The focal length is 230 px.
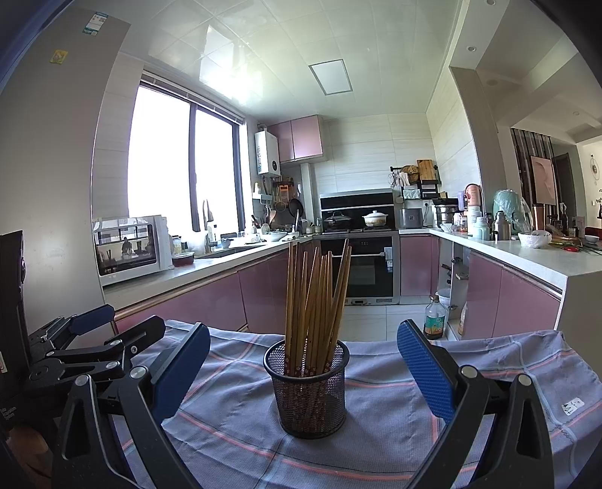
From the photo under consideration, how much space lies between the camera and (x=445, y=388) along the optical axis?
0.07 m

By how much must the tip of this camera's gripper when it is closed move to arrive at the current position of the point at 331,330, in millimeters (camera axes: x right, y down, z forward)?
(32, 42, 120)

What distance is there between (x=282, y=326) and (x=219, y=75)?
2185 millimetres

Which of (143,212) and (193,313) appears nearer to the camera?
(193,313)

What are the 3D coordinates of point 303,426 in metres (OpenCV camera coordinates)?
(0.001, 0.179, 0.202)

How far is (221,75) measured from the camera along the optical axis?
1.43 metres

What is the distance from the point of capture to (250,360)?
0.37 metres

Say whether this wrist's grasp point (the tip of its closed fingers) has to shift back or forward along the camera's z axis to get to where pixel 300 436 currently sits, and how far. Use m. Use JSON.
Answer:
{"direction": "forward", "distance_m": 0.074}

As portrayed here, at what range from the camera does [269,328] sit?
4.926ft

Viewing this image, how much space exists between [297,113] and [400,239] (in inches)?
74.88

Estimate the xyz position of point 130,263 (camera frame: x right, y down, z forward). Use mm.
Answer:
(-691, 12, 744)

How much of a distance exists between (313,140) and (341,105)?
1.858 ft

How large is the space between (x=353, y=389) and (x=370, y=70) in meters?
2.30

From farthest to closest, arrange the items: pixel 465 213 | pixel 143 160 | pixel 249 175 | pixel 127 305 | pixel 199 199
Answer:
1. pixel 249 175
2. pixel 199 199
3. pixel 465 213
4. pixel 143 160
5. pixel 127 305

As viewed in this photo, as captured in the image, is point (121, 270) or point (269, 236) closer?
point (121, 270)

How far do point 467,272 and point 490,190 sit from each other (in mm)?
652

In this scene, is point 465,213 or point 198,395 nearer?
point 198,395

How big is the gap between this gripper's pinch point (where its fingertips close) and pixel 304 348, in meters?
0.14

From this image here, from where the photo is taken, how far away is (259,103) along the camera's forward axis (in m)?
2.06

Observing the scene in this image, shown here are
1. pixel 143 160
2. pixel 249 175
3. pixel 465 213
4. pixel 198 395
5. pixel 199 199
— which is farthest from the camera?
pixel 249 175

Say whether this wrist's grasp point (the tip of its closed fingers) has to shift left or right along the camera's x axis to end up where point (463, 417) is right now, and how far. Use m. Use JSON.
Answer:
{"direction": "right", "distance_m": 0.047}

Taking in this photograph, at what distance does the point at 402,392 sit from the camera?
24.9cm

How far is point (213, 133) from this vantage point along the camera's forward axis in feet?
6.49

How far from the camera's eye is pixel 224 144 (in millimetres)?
2163

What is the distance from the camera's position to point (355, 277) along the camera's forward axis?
2.42m

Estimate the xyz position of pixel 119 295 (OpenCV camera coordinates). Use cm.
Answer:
(-56.4, 10.9, 54.4)

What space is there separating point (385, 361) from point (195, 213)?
185.9 cm
